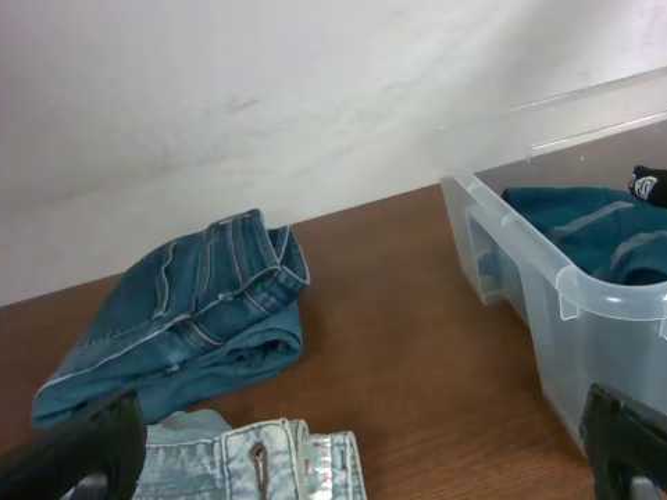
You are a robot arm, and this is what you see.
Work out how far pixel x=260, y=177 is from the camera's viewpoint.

~60.3 cm.

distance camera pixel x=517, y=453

~25.6 cm.

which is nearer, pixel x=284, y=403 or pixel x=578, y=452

Pixel x=578, y=452.

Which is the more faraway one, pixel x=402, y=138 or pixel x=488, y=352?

Pixel x=402, y=138.

